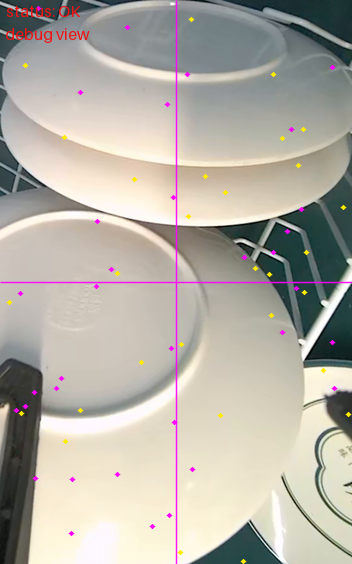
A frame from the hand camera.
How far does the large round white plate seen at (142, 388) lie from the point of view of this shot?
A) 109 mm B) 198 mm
B)
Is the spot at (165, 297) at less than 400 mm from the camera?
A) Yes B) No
A)
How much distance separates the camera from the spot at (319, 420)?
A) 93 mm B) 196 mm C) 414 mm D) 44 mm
C)
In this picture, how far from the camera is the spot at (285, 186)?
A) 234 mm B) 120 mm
A)
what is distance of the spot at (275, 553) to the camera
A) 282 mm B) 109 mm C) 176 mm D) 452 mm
D)
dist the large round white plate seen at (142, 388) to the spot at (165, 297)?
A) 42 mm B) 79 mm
A)
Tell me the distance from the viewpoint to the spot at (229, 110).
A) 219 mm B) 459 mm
A)
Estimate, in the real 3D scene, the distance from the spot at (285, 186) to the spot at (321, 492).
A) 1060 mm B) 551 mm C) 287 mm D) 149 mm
C)
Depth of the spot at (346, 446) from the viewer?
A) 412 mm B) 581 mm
A)
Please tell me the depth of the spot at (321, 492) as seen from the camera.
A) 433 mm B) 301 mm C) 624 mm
A)
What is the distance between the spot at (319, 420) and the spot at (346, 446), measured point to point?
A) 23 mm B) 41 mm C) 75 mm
A)
